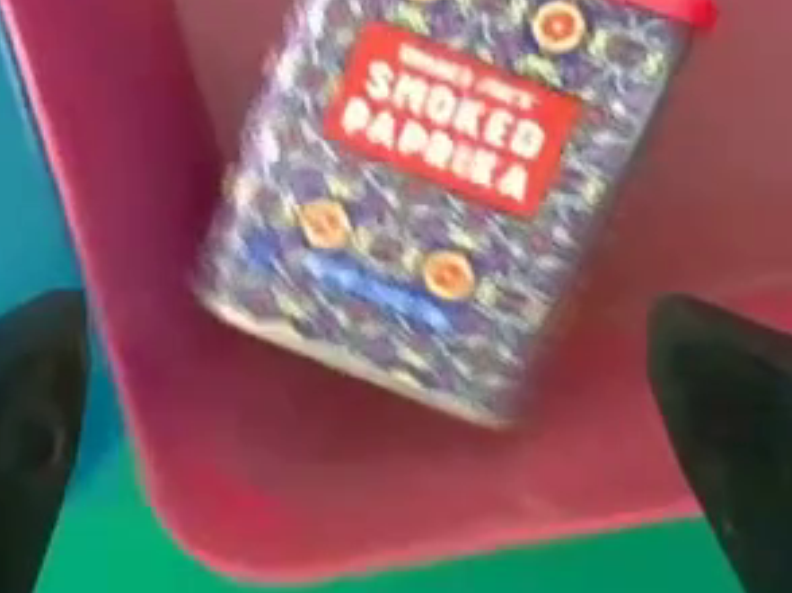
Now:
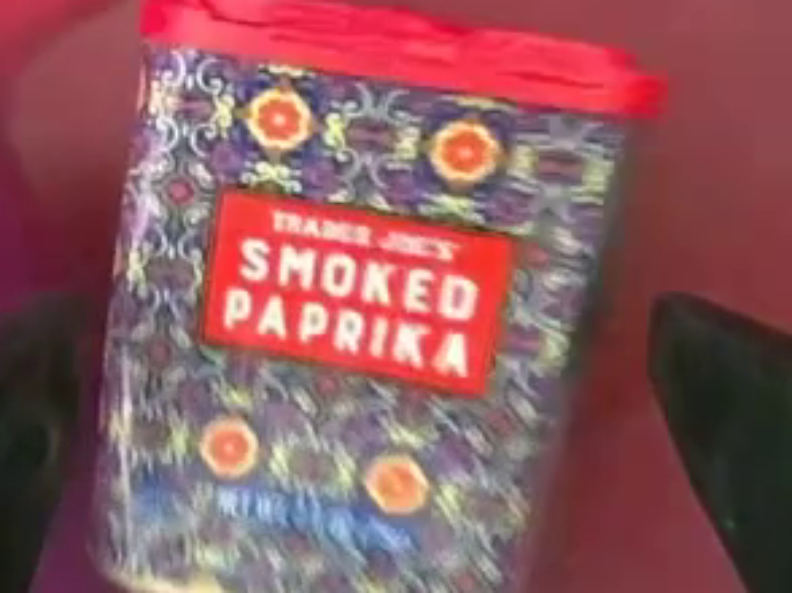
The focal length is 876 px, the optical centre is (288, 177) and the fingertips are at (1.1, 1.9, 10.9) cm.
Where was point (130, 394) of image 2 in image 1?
[258, 169]
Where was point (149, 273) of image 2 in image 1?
[296, 78]
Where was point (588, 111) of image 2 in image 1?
[657, 12]
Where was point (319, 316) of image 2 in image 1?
[418, 134]
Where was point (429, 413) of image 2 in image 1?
[486, 225]
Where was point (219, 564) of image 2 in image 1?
[296, 313]
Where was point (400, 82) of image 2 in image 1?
out of view
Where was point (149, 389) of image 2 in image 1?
[274, 168]
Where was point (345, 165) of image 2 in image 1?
[465, 20]
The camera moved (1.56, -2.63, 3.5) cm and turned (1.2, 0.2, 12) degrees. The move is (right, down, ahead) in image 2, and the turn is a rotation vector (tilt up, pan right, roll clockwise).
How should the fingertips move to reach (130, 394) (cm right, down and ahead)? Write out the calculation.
Same point in image 1: (258, 169)
Lens distortion: small
Corrected for the turn = (258, 169) rotated by (-1.2, -0.2, -12) degrees = (256, 194)
Disparity in y = 194 − 394 = -200 px
Pixels from centre = 194 − 177 = 17 px
Depth = (focal length × move down − pixels from centre × move ahead) / disparity = (876 × (-2.63) − 17 × 3.5) / (-200) = (-2303.88 − 59.5) / (-200) = -2363.38 / (-200) = 11.8 cm
Right of the camera = (x − centre x) × depth / focal length = (130 − 288) × 11.8 / 876 = -2.1 cm
Down from the camera = (y − centre y) × depth / focal length = (394 − 177) × 11.8 / 876 = 2.9 cm
From the fingertips = (right, down, depth) − fingertips = (-2.1, 2.9, 11.8) − (1.1, 1.9, 10.9) = (-3.2, 1.0, 0.9) cm
If I closed now, would that point be between the fingertips? maybe
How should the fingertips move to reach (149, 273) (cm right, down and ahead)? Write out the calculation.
Same point in image 1: (296, 78)
Lens distortion: small
Corrected for the turn = (296, 78) rotated by (-1.2, -0.2, -12) degrees = (274, 97)
Disparity in y = 97 − 273 = -176 px
Pixels from centre = 97 − 177 = -80 px
Depth = (focal length × move down − pixels from centre × move ahead) / disparity = (876 × (-2.63) − (-80) × 3.5) / (-176) = (-2303.88 − (-280)) / (-176) = -2023.88 / (-176) = 11.5 cm
Right of the camera = (x − centre x) × depth / focal length = (149 − 288) × 11.5 / 876 = -1.8 cm
Down from the camera = (y − centre y) × depth / focal length = (273 − 177) × 11.5 / 876 = 1.3 cm
From the fingertips = (right, down, depth) − fingertips = (-1.8, 1.3, 11.5) − (1.1, 1.9, 10.9) = (-2.9, -0.6, 0.6) cm
If I closed now, would that point be between the fingertips? maybe
